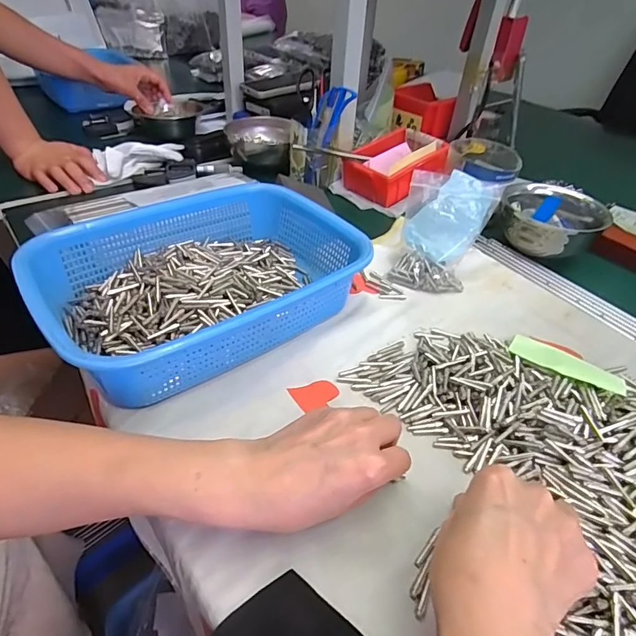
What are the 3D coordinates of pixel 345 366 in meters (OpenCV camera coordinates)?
(0.025, 0.044, 0.401)

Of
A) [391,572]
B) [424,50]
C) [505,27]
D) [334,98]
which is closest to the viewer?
[391,572]

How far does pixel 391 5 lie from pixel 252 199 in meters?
0.841

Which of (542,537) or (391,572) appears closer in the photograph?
(542,537)

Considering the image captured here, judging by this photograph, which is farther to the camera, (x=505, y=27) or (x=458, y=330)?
(x=505, y=27)

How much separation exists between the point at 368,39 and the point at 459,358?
2.727ft

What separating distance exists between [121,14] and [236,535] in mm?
1717

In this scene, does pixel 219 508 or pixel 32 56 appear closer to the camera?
pixel 219 508

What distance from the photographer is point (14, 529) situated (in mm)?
250

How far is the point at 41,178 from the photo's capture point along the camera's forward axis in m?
0.623

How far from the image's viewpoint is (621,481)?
32.3cm

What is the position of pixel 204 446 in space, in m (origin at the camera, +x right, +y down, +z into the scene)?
(-0.068, 0.077, 0.265)

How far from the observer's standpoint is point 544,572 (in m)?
0.210

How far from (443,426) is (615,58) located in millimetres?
2056

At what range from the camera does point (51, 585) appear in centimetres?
63.0

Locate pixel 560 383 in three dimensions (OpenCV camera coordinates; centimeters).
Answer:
(20.3, 5.5, 37.1)

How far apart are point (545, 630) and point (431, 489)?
0.406 feet

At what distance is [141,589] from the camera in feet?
2.763

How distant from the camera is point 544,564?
0.695ft

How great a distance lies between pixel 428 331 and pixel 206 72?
109.7 centimetres

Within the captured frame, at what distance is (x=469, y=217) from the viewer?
472mm

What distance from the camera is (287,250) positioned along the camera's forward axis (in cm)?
53.1

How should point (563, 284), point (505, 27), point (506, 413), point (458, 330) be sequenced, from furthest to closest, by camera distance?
point (505, 27) → point (563, 284) → point (458, 330) → point (506, 413)
